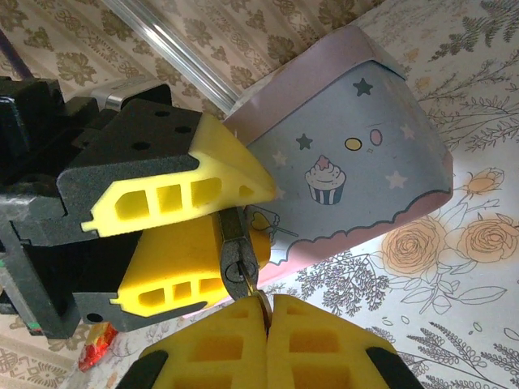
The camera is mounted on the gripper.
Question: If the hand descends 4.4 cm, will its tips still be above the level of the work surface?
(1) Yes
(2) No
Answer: 1

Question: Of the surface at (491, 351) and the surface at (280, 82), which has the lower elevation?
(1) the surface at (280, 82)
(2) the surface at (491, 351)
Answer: 2

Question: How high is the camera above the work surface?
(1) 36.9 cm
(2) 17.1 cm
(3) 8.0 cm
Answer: 2

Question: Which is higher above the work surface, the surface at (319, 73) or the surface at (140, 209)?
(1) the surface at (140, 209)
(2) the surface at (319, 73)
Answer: 1

